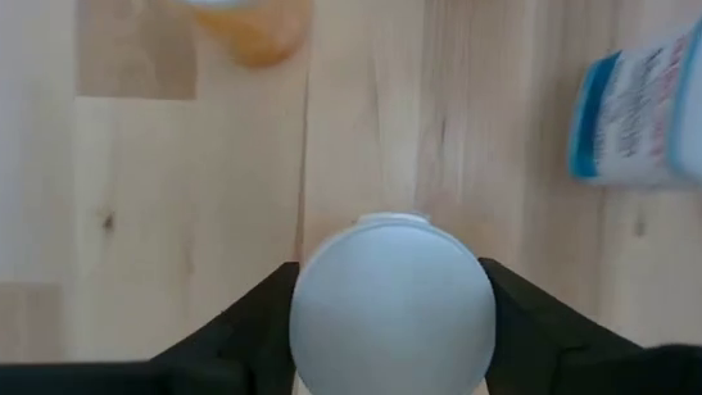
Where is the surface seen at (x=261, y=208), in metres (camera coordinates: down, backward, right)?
(0.004, -0.166, -0.036)

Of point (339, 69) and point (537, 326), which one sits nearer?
point (537, 326)

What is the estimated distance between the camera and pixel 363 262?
3.38 inches

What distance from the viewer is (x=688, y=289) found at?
17.7 cm

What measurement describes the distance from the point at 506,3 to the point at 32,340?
0.233 metres

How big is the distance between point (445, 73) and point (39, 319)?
191 mm

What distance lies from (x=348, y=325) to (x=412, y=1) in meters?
0.134

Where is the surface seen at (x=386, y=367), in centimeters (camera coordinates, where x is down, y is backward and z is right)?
(3.5, -8.5, 0.7)

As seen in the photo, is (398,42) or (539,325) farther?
(398,42)

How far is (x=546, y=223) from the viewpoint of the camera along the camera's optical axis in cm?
17.3

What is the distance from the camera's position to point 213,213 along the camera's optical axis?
0.164m

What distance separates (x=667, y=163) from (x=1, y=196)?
0.759 feet

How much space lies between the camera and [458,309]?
0.281ft

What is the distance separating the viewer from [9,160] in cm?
15.9

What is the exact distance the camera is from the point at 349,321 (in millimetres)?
85

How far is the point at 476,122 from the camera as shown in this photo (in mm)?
170

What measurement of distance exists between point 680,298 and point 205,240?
0.198m

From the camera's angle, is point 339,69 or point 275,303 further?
point 339,69

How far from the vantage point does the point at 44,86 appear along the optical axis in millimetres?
159

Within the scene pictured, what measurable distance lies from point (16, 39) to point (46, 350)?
12.4 centimetres

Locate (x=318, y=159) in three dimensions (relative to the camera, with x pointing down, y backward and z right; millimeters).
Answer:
(-15, -166, -13)
